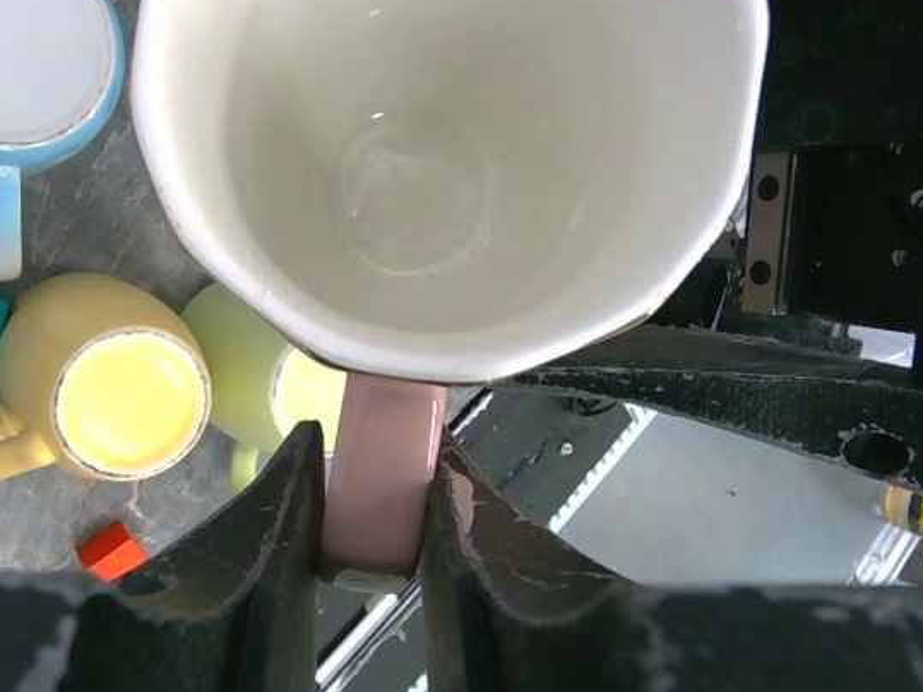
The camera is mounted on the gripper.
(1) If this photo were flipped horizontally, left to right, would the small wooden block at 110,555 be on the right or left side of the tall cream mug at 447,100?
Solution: Right
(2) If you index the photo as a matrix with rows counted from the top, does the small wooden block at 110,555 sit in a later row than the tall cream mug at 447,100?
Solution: Yes
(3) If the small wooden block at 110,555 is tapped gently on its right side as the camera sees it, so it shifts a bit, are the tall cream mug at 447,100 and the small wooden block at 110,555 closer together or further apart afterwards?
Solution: Further apart
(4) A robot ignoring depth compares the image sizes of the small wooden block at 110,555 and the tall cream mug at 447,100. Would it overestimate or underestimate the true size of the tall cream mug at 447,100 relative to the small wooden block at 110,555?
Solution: Overestimate
